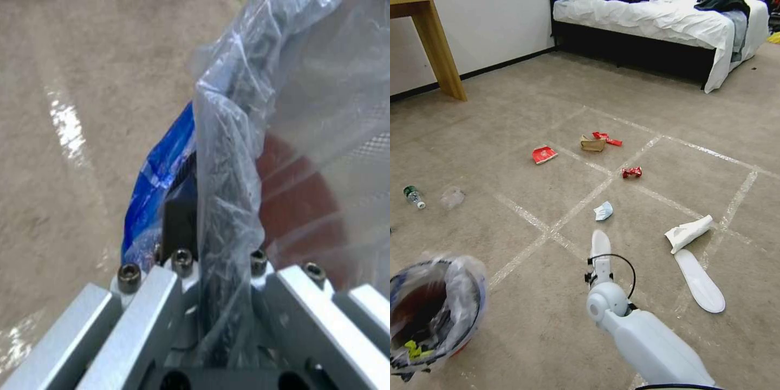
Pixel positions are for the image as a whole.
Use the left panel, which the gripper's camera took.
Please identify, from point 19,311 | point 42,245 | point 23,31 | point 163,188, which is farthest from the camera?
point 23,31

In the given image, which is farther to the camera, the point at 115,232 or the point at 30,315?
the point at 115,232

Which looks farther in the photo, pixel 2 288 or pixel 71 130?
pixel 71 130

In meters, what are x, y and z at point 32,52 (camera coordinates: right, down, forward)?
(-0.339, -0.223, 0.529)

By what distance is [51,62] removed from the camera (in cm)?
53.2

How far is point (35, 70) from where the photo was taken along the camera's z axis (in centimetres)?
51.5

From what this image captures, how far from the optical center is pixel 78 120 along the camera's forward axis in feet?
1.63

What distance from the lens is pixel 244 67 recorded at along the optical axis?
0.11 meters

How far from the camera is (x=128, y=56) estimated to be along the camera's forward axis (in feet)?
1.97

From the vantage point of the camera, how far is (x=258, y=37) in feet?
0.35

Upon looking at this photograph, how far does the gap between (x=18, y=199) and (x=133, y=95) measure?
271mm

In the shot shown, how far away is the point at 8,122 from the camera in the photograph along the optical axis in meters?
0.46

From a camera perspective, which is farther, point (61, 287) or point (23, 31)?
point (23, 31)

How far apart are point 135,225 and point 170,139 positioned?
0.04 metres

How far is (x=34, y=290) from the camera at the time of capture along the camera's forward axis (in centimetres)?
37.2

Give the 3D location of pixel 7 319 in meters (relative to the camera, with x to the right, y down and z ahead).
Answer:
(-0.260, 0.130, 0.349)

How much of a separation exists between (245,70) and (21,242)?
1.358ft

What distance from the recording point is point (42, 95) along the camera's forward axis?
49.7 cm

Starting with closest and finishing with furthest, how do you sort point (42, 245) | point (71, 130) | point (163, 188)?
point (163, 188) < point (42, 245) < point (71, 130)

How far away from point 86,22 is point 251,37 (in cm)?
62.5

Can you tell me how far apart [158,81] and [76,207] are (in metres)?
0.29

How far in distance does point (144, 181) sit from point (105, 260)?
31.6cm

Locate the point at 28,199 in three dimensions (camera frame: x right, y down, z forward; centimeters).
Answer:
(-27.3, 0.5, 41.7)
